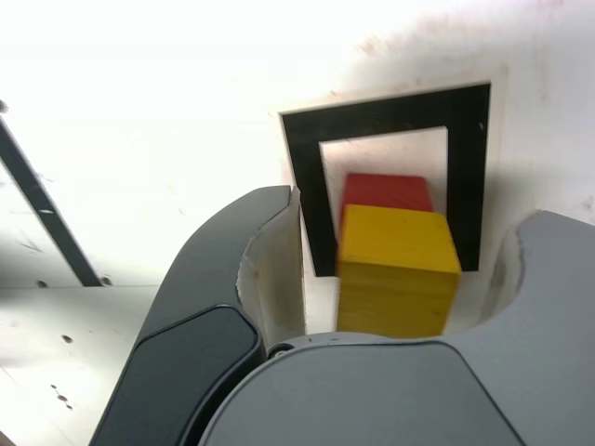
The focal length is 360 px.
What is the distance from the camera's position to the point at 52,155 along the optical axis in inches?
8.79

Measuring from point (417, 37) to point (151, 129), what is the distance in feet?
0.471

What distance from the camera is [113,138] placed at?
20.9 centimetres

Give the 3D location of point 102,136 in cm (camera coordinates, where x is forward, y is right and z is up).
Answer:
(20.9, -11.1, 5.1)

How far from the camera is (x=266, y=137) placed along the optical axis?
7.54 inches

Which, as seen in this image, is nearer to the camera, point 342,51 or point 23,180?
point 342,51

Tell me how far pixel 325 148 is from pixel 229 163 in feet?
0.181

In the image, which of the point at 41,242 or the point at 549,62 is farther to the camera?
the point at 41,242

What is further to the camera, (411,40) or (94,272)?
(94,272)

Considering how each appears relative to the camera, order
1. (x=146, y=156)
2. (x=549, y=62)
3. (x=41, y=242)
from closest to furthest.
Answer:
(x=549, y=62)
(x=146, y=156)
(x=41, y=242)

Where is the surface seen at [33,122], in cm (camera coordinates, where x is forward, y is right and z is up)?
(21.3, -15.5, 6.0)

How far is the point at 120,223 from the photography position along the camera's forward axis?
24.2 cm

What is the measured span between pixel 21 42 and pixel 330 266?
20.9 cm

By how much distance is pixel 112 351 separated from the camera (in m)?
0.328

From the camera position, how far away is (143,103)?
0.636 feet

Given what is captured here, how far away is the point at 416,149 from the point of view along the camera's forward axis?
18.0cm

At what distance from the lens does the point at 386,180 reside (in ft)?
0.606

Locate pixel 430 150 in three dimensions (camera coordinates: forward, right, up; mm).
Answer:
(179, 67, 36)

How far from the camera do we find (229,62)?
0.175 m

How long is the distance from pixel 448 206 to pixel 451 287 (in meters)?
0.080

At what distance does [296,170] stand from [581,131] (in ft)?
0.440

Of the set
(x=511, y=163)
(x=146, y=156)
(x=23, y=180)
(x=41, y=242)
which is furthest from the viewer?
(x=41, y=242)

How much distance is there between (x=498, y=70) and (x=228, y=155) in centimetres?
13.6
